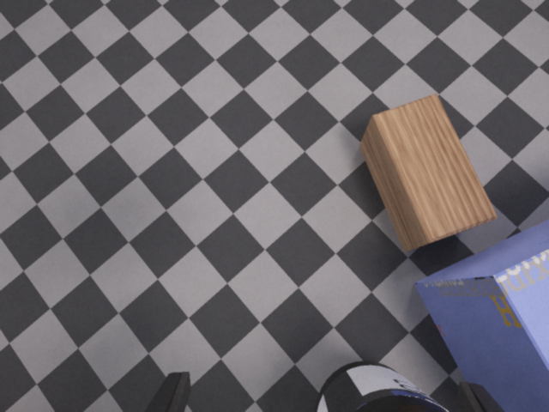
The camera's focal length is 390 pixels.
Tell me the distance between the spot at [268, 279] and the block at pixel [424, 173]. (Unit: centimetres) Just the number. 10.4
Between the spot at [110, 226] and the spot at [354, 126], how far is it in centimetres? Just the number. 16.5
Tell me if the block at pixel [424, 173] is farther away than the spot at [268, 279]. No.
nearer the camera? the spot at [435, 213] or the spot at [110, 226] spot at [435, 213]
